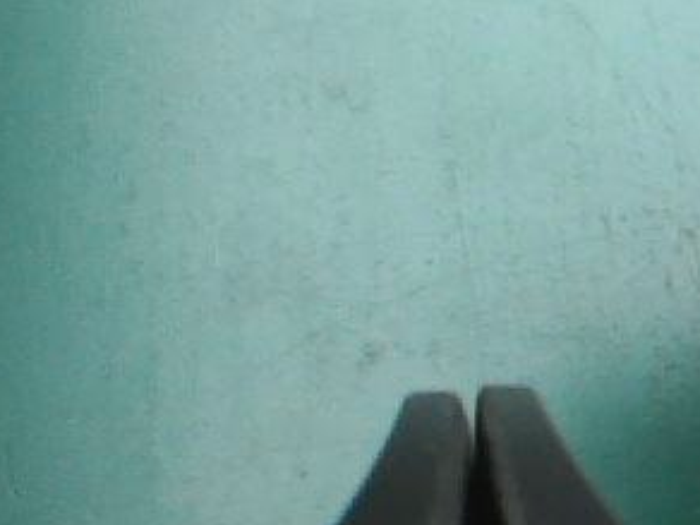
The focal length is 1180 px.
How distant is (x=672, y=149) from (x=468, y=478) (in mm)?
311

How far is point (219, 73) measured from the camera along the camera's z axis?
36.6 cm

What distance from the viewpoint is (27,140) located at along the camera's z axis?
1.125 ft

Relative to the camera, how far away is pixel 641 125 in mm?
391

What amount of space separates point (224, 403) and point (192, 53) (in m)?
0.112

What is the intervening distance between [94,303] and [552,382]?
130mm

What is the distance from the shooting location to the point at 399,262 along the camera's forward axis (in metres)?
0.350

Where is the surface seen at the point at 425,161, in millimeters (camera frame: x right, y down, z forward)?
(23, -31, 367)

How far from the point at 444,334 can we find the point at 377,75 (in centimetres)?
9.0

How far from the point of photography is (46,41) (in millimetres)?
358

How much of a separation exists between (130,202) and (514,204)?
115mm

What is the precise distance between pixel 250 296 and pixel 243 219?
24mm

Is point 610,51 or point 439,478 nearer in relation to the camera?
point 439,478

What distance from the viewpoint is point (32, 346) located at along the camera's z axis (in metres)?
0.318

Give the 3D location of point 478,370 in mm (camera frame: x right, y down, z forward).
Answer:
(37, 31, 340)

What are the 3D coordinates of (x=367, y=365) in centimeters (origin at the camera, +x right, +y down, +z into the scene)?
(0.5, 2.9, 33.4)

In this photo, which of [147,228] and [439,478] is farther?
[147,228]

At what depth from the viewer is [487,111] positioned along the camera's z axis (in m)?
0.381

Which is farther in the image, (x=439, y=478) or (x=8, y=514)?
(x=8, y=514)

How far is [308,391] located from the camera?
32.8cm

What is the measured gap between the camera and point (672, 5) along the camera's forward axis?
418mm
